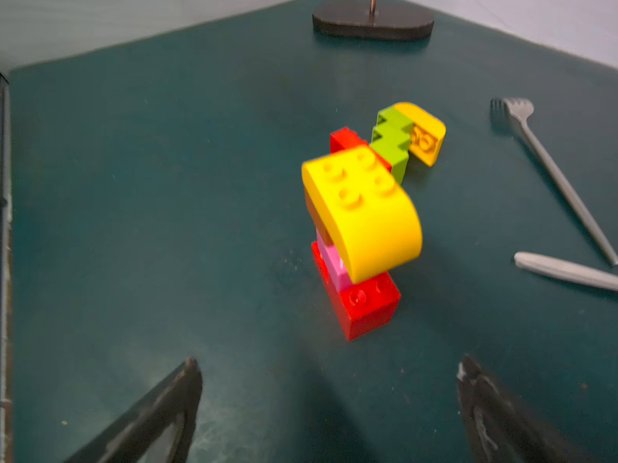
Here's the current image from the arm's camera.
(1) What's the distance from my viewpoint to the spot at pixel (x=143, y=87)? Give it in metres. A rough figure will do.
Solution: That's 0.38 metres.
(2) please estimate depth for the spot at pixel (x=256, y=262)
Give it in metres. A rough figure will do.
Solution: Around 0.21 metres.
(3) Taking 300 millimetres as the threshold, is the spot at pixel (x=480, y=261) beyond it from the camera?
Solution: nope
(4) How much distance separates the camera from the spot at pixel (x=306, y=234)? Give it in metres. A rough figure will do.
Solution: About 0.22 metres from the camera.
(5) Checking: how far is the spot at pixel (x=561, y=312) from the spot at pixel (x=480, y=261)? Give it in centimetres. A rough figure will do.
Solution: 6 centimetres
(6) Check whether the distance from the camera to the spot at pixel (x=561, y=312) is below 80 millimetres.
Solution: nope
